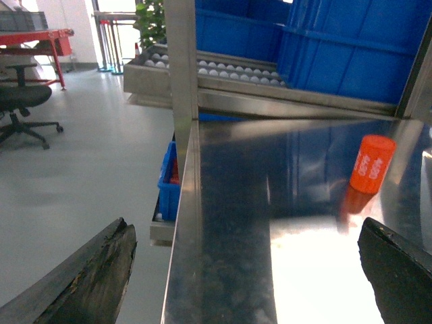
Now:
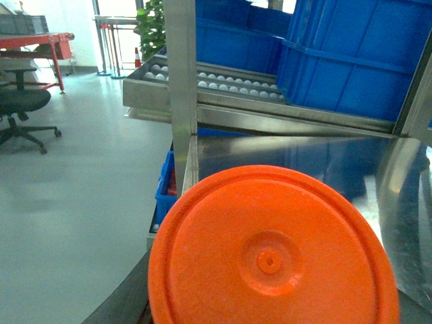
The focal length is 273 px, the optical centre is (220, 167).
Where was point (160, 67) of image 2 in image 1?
[161, 56]
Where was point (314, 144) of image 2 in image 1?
[316, 128]
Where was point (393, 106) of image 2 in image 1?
[396, 88]
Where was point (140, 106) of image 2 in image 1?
[141, 92]
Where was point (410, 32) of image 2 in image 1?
[413, 12]
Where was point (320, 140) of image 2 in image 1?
[322, 123]
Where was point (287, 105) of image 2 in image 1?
[289, 89]
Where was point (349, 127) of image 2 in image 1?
[351, 111]
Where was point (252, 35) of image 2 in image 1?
[252, 22]
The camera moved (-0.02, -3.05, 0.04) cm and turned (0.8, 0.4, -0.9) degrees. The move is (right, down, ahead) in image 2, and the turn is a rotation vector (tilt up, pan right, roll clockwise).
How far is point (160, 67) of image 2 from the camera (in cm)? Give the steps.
Match in image 1: (161, 56)
Lens distortion: small
Without the rotation = (161, 56) rotated by (-0.8, -0.4, 0.9) degrees = (161, 59)
Shift in y = 59 - 67 = -8 px, too small to triangulate
Depth by eye ≈ 107.0 cm
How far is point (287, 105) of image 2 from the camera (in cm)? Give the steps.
Match in image 1: (289, 89)
Lens distortion: small
Without the rotation = (289, 89) rotated by (-0.8, -0.4, 0.9) degrees = (288, 94)
Shift in y = 94 - 105 = -11 px
Pixels from centre = 94 - 167 = -73 px
Depth = (focal length · move down - pixels from centre · move ahead) / shift = (273 · (-3.05) - (-73) · 0.04) / (-11) = (-832.65 - (-2.92)) / (-11) = -829.73 / (-11) = 75.4 cm
